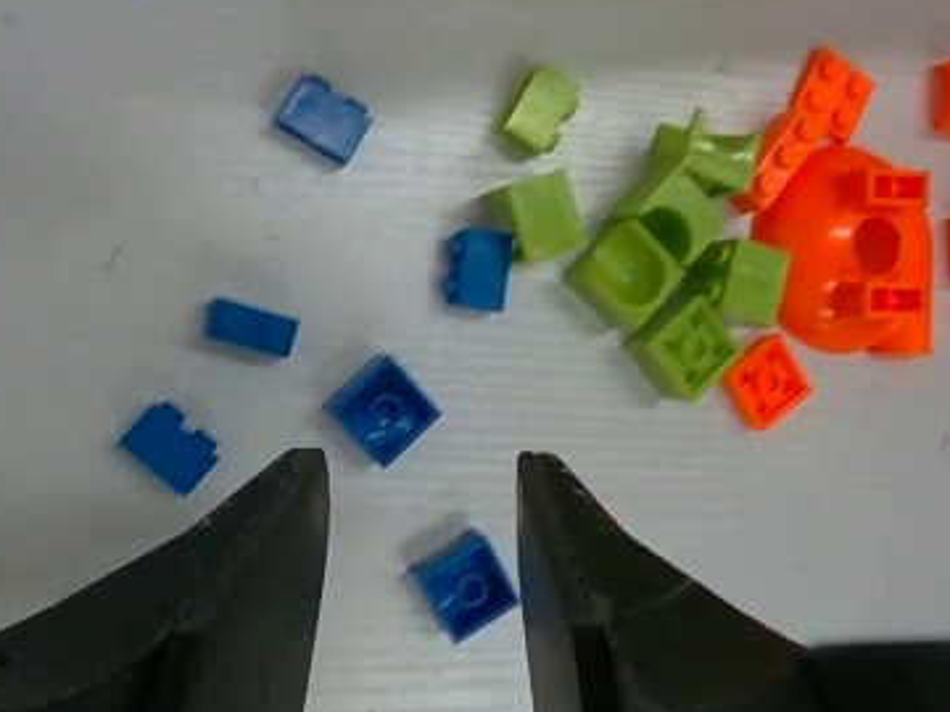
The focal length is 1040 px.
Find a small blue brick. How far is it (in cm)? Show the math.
Pixel: (465, 584)
Edge pixels: (433, 608), (501, 562)
Span in pixels = sqrt((501 - 433)**2 + (608 - 562)**2) = 82 px
Actual span ~ 1.6 cm
Distance = focal length * actual span / span in pixels = 1040 * 1.6 / 82 = 20.3 cm
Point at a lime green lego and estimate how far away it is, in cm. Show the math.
Pixel: (624, 278)
Edge pixels: (593, 245), (661, 304)
Span in pixels = sqrt((661 - 593)**2 + (304 - 245)**2) = 90 px
Actual span ~ 1.8 cm
Distance = focal length * actual span / span in pixels = 1040 * 1.8 / 90 = 20.8 cm
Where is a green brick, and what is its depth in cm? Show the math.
Pixel: (684, 346)
Edge pixels: (651, 379), (720, 317)
Span in pixels = sqrt((720 - 651)**2 + (379 - 317)**2) = 93 px
Actual span ~ 1.9 cm
Distance = focal length * actual span / span in pixels = 1040 * 1.9 / 93 = 21.2 cm
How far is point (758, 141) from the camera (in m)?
0.211
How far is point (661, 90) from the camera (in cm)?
22.0
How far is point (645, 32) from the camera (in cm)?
21.9
